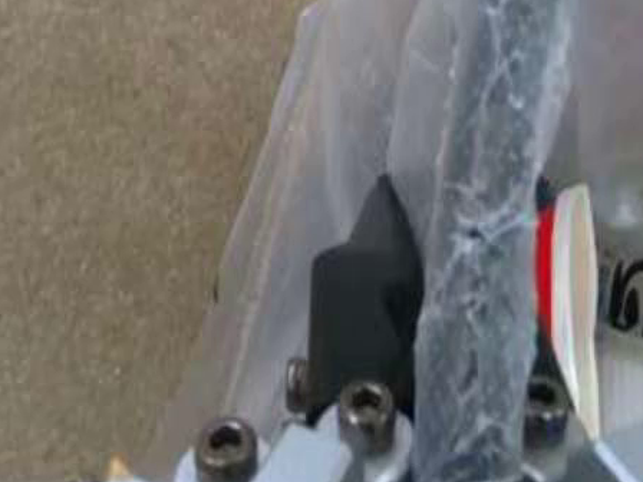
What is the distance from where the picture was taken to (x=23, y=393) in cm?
35.9

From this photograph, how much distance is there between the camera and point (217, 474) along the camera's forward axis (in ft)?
0.32

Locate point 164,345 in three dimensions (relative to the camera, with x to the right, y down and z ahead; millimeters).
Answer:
(-86, 43, 387)

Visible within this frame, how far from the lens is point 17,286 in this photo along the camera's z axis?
0.37 m

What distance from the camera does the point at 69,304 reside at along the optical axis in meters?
0.38

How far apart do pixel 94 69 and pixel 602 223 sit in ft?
0.94

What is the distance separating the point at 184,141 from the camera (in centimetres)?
41.8

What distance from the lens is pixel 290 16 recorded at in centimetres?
46.2

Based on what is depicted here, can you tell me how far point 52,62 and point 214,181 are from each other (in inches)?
4.12

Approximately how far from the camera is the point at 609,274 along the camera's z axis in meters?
0.28

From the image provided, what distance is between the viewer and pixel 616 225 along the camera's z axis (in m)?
0.27

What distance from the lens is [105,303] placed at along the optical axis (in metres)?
0.38

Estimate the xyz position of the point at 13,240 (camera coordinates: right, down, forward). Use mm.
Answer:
(-163, 0, 374)

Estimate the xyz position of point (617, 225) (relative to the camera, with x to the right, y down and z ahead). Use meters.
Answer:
(0.117, -0.004, 0.273)

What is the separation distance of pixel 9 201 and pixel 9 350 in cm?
6.1
